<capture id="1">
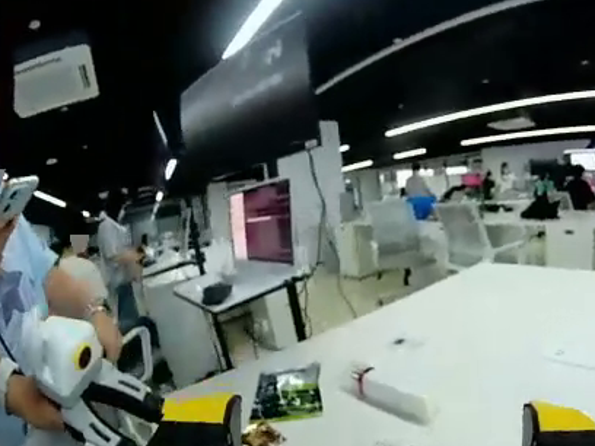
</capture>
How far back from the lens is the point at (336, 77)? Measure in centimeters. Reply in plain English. Its depth is about 357 centimeters.
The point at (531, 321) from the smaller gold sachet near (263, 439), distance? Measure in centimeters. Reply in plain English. Estimated: 57 centimeters.
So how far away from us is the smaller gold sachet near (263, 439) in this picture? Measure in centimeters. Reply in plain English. Maybe 34 centimeters.
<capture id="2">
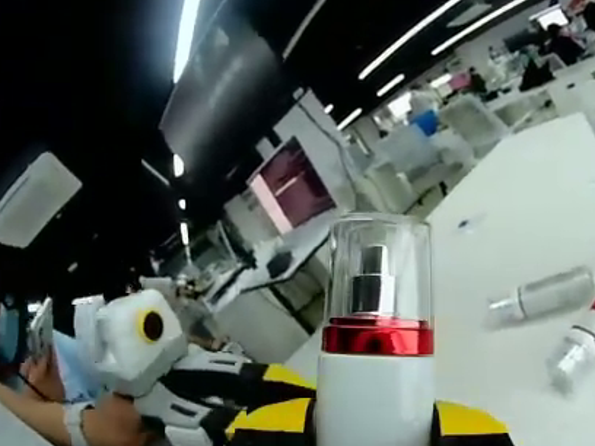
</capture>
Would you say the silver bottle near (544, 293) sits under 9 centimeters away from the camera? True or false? false
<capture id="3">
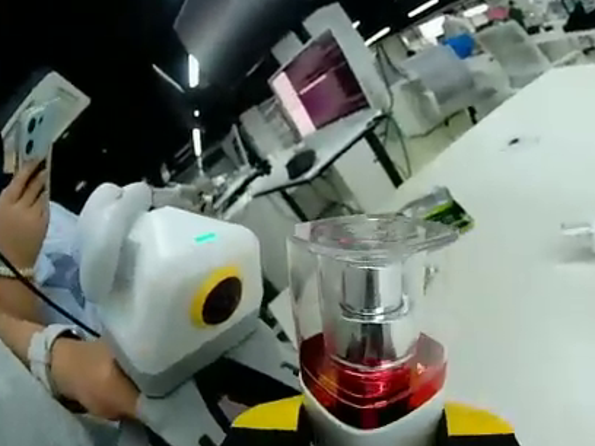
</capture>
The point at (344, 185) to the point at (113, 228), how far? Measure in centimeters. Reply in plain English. 197 centimeters or so.
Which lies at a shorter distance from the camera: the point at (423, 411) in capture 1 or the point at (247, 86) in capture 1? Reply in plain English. The point at (423, 411) in capture 1, by the look of it.
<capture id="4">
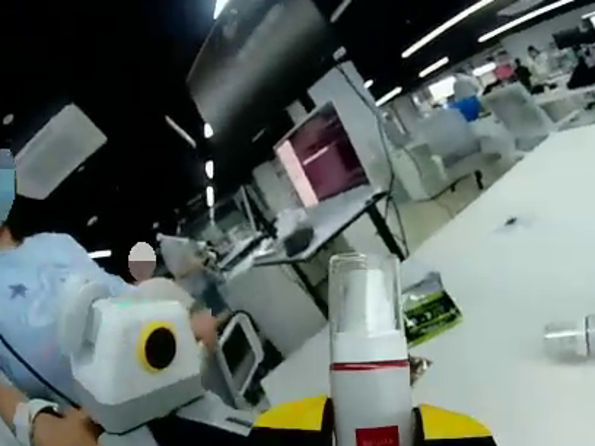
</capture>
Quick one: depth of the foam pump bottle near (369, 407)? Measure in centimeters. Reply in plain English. Maybe 9 centimeters.
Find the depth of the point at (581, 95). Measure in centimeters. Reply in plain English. Estimated at 135 centimeters.
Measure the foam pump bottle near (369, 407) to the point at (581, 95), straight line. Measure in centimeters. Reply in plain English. Around 249 centimeters.
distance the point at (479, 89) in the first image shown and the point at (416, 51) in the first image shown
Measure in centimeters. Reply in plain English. It comes to 142 centimeters.
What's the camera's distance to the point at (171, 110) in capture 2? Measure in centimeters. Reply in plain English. Estimated at 94 centimeters.
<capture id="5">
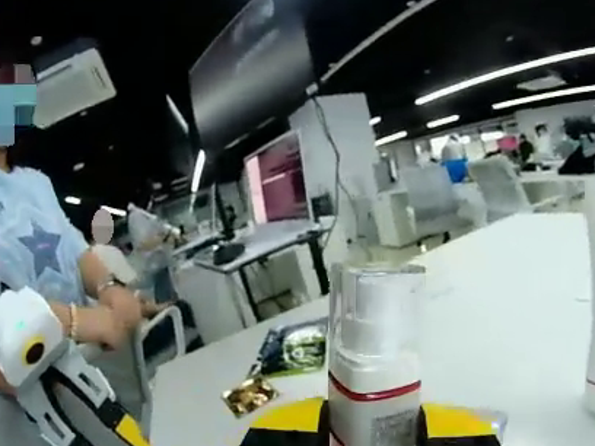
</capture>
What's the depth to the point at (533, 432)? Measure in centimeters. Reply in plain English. Approximately 14 centimeters.
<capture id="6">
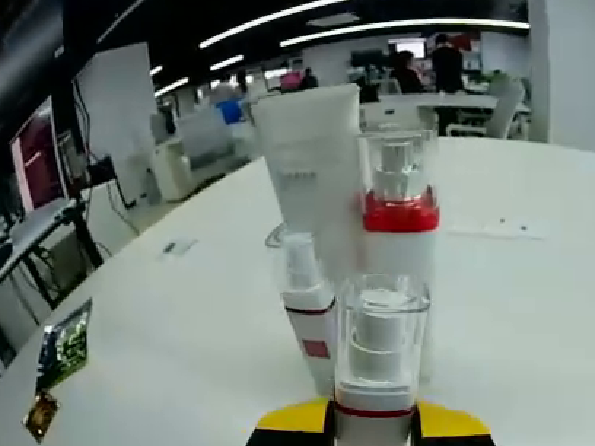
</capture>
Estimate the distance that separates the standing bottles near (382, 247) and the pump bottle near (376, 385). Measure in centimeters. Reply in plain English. 7 centimeters or so.
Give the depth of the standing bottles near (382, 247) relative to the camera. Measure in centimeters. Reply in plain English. Its depth is about 14 centimeters.
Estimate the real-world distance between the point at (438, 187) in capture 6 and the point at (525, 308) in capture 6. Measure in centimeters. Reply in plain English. Looks like 31 centimeters.
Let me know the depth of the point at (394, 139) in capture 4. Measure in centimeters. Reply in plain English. Its depth is about 374 centimeters.
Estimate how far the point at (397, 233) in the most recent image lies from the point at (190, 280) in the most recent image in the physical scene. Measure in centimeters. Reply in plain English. ~32 centimeters
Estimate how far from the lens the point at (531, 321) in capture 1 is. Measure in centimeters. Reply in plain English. It's roughly 48 centimeters from the lens.
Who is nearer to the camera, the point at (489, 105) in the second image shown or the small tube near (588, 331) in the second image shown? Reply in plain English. Going with the small tube near (588, 331) in the second image shown.
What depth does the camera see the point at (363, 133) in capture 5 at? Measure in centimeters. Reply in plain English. I'd estimate 472 centimeters.
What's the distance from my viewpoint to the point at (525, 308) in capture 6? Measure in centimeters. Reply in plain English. Around 21 centimeters.
